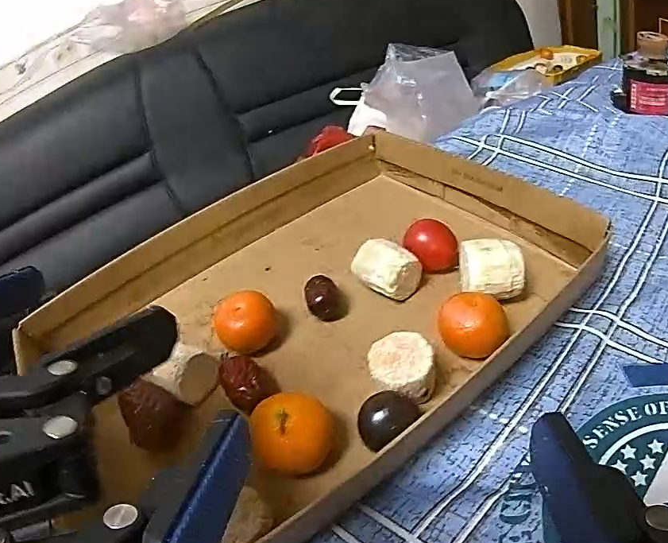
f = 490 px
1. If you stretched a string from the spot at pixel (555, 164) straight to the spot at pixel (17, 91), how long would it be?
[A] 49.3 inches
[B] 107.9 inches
A
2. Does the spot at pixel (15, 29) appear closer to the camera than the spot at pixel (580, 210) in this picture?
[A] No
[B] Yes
A
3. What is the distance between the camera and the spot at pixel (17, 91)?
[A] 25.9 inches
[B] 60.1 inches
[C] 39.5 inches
C
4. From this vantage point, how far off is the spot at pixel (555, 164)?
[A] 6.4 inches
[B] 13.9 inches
B
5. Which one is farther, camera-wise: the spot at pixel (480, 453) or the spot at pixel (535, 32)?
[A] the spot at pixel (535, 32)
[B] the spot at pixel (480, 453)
A
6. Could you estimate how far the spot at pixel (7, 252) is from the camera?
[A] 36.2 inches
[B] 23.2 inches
A
